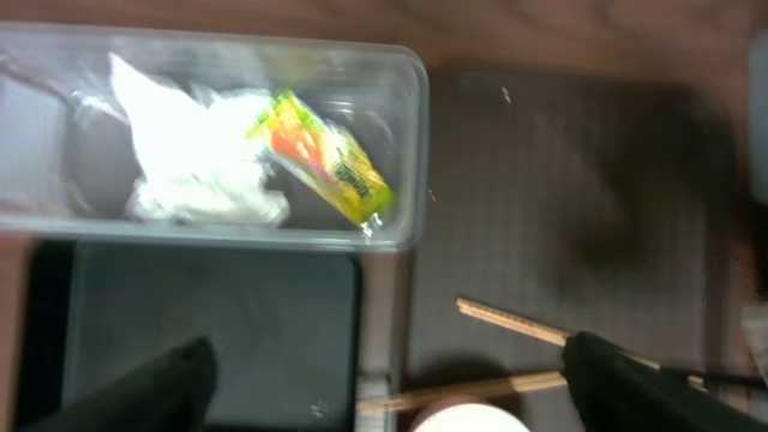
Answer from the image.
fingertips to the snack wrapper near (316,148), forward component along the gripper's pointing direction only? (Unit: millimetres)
257 mm forward.
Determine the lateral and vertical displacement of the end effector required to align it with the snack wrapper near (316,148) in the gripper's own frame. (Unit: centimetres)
You'd move 6.1 cm to the left and 2.3 cm down.
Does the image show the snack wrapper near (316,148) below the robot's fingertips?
No.
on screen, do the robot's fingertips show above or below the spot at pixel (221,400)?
The robot's fingertips appear above the spot at pixel (221,400) in the frame.
